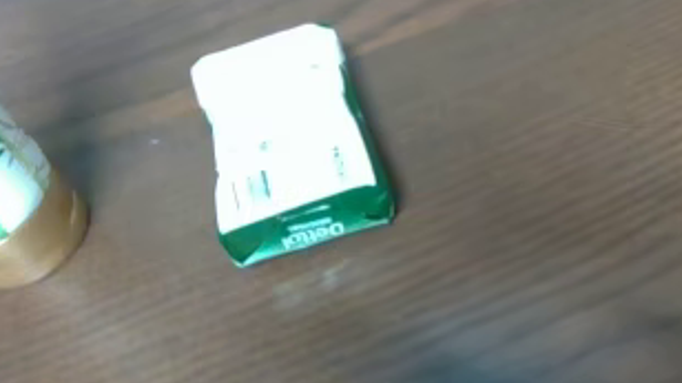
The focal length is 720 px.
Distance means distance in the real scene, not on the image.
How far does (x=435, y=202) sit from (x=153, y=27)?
0.18 meters

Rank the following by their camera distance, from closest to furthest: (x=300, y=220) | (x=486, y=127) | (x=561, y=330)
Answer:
(x=561, y=330) < (x=300, y=220) < (x=486, y=127)

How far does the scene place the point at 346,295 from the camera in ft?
0.79

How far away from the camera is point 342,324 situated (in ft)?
0.77

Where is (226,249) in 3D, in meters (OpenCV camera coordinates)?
(-0.036, 0.019, 0.248)

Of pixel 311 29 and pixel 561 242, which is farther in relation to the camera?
pixel 311 29

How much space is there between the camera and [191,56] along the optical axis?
342 mm

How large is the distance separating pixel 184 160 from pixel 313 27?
7.3 cm

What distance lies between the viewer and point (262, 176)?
24.8cm

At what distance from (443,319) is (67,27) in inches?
9.97

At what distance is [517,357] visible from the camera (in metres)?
0.21

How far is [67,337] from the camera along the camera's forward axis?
0.26 meters

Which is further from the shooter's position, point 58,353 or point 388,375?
point 58,353

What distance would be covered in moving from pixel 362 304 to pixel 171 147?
0.380 ft

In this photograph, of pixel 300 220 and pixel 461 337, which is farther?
pixel 300 220

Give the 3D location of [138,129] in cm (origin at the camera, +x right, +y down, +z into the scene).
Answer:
(-8.2, -2.5, 32.0)

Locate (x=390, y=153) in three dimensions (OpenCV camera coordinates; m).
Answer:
(0.020, -0.014, 0.275)

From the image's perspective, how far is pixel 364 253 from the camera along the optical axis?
0.25 meters

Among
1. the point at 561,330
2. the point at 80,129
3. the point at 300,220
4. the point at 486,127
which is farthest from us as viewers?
the point at 80,129

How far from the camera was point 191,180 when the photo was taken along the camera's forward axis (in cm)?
29.4

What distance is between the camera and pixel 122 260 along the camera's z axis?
0.28 metres

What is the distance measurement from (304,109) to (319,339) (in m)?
0.08

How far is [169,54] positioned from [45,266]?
115 mm
